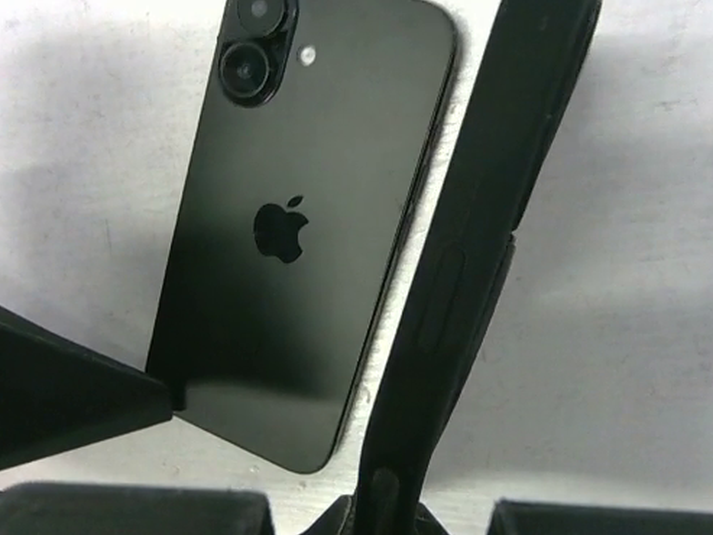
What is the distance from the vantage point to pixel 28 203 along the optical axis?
0.672 ft

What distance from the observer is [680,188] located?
0.14 m

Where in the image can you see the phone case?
(495, 168)

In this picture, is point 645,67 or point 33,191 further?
point 33,191

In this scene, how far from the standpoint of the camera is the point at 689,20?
119 mm

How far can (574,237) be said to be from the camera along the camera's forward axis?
15.0 centimetres

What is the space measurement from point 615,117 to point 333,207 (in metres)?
0.07

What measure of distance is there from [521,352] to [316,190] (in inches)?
3.06

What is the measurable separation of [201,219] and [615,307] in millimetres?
122

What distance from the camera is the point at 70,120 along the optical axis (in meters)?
0.18

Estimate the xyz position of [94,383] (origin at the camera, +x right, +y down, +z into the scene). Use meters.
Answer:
(-0.057, 0.025, 0.128)

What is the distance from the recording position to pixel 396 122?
5.64 inches

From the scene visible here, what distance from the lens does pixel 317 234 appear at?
0.16m

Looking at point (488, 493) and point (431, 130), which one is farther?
point (488, 493)

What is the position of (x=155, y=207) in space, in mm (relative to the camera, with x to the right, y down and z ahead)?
(-66, -20, 188)

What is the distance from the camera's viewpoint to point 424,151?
0.469 ft

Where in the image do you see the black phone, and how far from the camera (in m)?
[300, 211], 0.161 m

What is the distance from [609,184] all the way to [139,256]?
15.2cm
